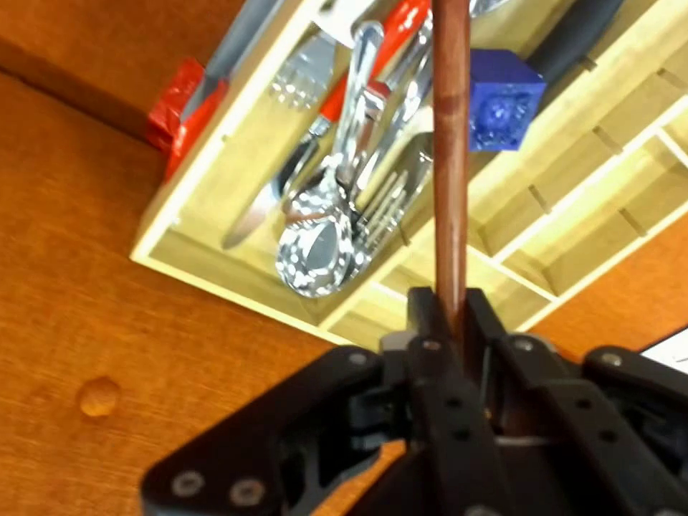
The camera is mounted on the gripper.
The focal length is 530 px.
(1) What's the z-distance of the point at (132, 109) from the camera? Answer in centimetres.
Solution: I'd estimate 44.7 centimetres.
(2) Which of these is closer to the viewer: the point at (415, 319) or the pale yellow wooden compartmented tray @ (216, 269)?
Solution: The point at (415, 319) sits closer.
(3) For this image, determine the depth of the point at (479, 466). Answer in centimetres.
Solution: 7.8 centimetres.
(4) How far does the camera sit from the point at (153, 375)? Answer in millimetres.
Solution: Roughly 344 millimetres.
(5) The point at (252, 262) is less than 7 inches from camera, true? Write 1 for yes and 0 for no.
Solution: 0
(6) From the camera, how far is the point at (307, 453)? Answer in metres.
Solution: 0.103 metres from the camera.
